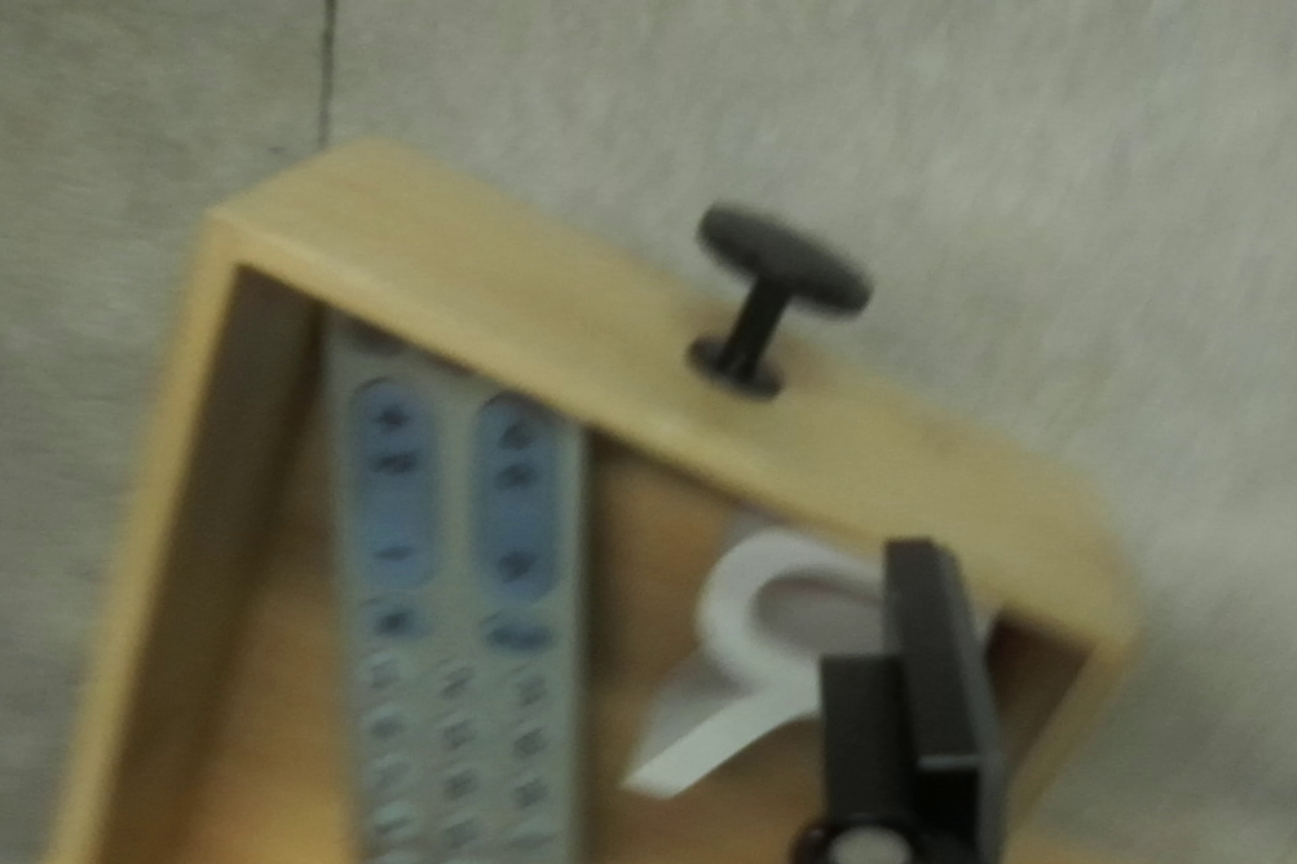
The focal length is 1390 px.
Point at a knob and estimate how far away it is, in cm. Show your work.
Location: (782, 261)
Opposite edges: (724, 381), (798, 231)
Size in the image = sqrt((798 - 724)**2 + (381 - 231)**2) = 167 px
True size ~ 2.8 cm
Depth = focal length * true size / size in the image = 1390 * 2.8 / 167 = 23.3 cm
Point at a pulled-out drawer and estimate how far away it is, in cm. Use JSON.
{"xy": [490, 294], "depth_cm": 22.5}
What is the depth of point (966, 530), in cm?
23.0
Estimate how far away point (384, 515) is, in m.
0.270
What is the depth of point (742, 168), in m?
0.336
